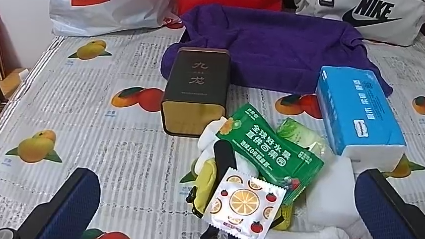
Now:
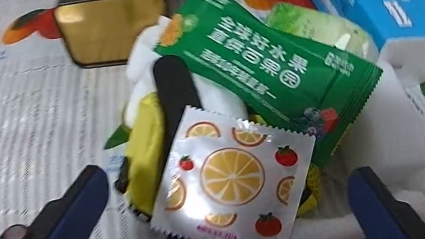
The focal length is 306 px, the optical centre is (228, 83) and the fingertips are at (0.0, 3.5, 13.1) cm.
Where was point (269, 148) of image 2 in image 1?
[264, 192]
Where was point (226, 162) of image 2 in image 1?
[243, 195]
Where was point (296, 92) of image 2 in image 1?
[282, 168]
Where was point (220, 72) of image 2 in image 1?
[248, 153]
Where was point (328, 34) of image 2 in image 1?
[306, 141]
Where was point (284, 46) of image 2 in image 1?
[281, 145]
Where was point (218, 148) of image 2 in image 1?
[240, 188]
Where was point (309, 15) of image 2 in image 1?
[300, 129]
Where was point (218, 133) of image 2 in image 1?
[241, 181]
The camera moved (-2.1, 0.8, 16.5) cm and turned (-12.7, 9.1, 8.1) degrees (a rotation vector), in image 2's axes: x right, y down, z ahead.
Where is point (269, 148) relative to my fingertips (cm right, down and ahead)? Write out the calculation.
In image 1: (264, 192)
Lens distortion: too large to triangulate
Depth ≈ 13.8 cm
Right of the camera = (x − centre x) × depth / focal length = (269 − 228) × 13.8 / 306 = 1.8 cm
Down from the camera = (y − centre y) × depth / focal length = (148 − 83) × 13.8 / 306 = 2.9 cm
From the fingertips = (right, down, depth) − fingertips = (1.8, 2.9, 13.8) − (0.0, 3.5, 13.1) = (1.8, -0.6, 0.7) cm
Between the fingers? maybe
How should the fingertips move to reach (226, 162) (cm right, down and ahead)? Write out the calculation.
In image 1: (243, 195)
Lens distortion: too large to triangulate
Depth ≈ 13.7 cm
Right of the camera = (x − centre x) × depth / focal length = (226 − 228) × 13.7 / 306 = -0.1 cm
Down from the camera = (y − centre y) × depth / focal length = (162 − 83) × 13.7 / 306 = 3.5 cm
From the fingertips = (right, down, depth) − fingertips = (-0.1, 3.5, 13.7) − (0.0, 3.5, 13.1) = (-0.1, 0.0, 0.6) cm
Between the fingers? maybe
